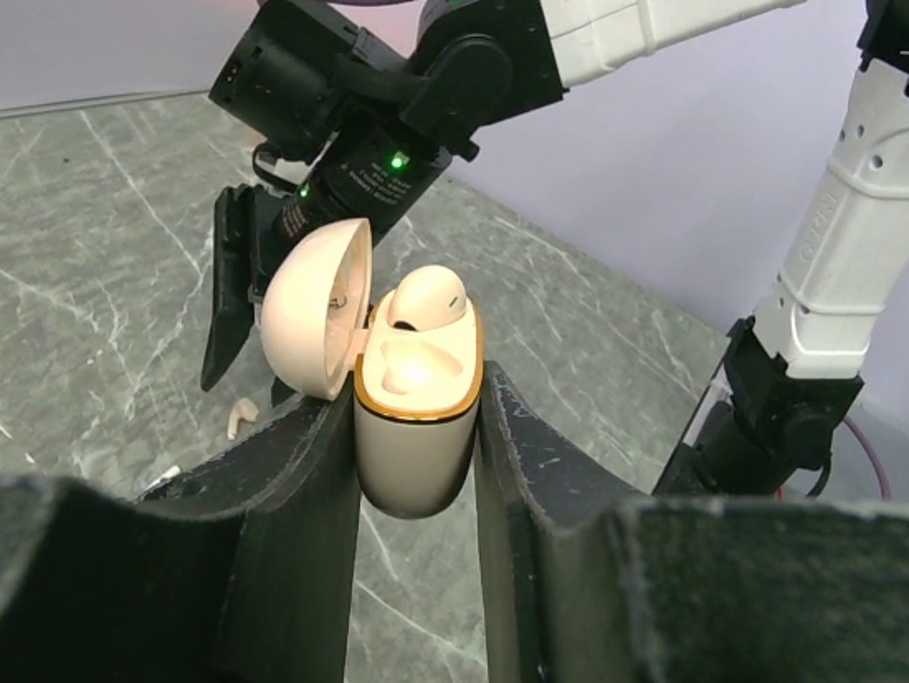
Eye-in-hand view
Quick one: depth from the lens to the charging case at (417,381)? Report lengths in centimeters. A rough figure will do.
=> ~11 cm.
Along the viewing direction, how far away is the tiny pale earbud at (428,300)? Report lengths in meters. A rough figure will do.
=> ~0.13 m.
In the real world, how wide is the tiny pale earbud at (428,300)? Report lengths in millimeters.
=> ~15 mm.
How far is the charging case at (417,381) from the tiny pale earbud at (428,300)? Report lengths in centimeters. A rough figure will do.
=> ~2 cm.
